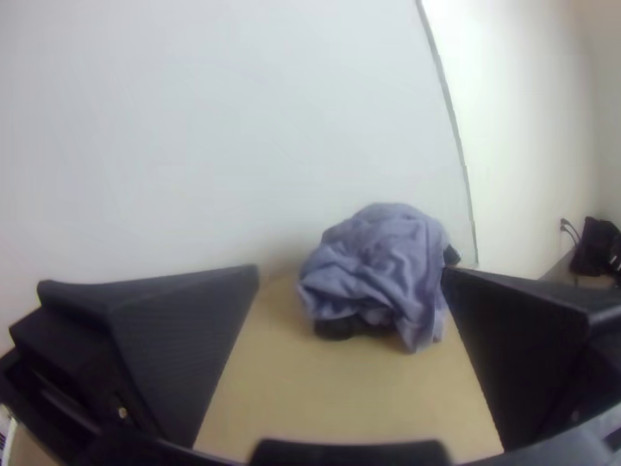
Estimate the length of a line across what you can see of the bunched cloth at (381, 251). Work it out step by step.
True size: about 19.4 cm
Edge pixels: (368, 335), (389, 204)
Size in the image = sqrt((389 - 368)^2 + (335 - 204)^2) = 133 px
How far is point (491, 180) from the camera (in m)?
0.879
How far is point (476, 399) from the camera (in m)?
0.237
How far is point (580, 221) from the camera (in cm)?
118.1
